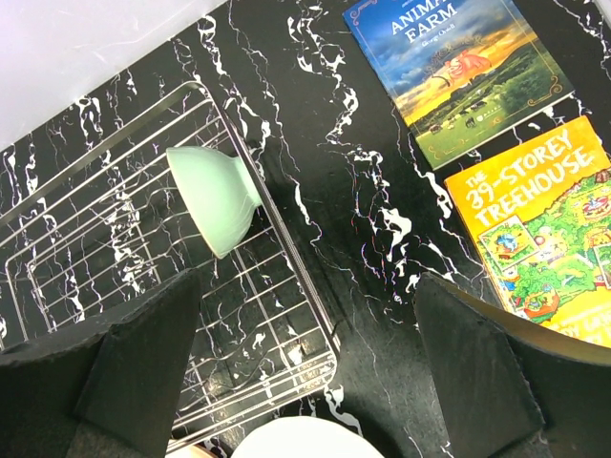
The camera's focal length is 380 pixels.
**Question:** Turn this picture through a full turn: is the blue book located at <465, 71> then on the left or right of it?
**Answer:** right

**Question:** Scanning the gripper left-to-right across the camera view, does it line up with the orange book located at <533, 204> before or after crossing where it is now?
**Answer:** after

